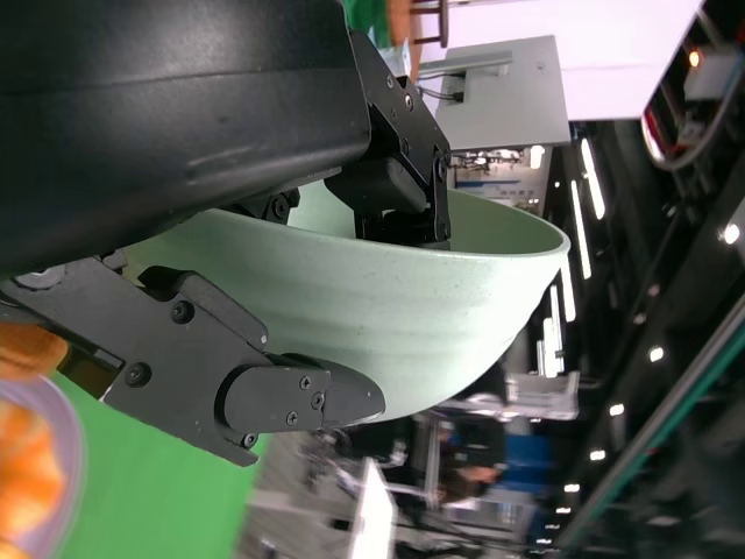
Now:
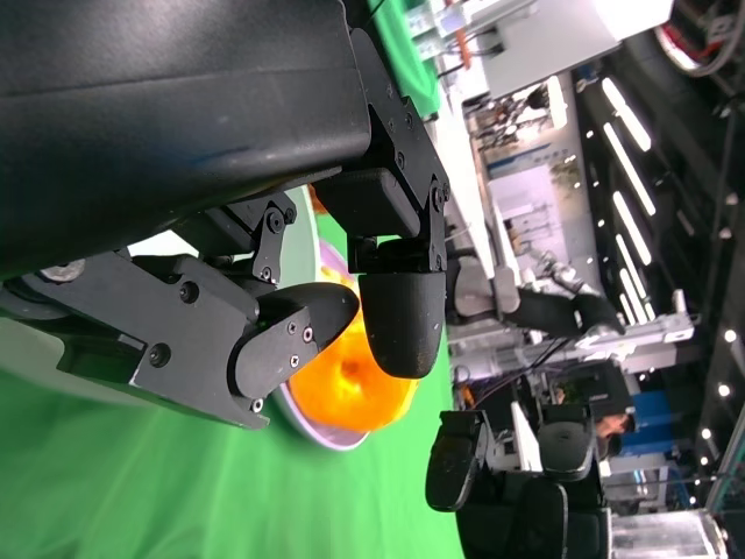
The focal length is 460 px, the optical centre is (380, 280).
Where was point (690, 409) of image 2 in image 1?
[565, 462]
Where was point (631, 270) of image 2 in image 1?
[555, 322]
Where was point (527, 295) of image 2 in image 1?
hidden
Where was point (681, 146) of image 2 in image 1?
[628, 226]
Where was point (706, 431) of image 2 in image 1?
[570, 486]
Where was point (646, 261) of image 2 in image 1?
[569, 318]
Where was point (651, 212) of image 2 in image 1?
[586, 275]
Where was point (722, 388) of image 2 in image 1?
[594, 453]
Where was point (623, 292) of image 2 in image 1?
[541, 340]
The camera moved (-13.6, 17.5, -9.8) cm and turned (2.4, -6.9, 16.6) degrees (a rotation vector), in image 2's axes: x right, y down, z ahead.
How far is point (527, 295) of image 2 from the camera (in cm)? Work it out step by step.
Match in image 1: hidden, so can't triangulate
Depth by eye ≈ 219.7 cm
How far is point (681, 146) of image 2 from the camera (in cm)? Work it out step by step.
Match in image 1: (628, 226)
Lens distortion: small
Corrected for the turn = (628, 226) rotated by (-2.4, 6.9, -16.6) degrees = (676, 161)
Shift in y = 161 - 146 = 15 px
Pixels from centre = 161 - 280 = -119 px
Depth = (focal length * move down - pixels from centre * move ahead) / shift = (460 * 17.5 - (-119) * (-9.8)) / 15 = (8050 - 1166.2) / 15 = 6883.8 / 15 = 458.9 cm
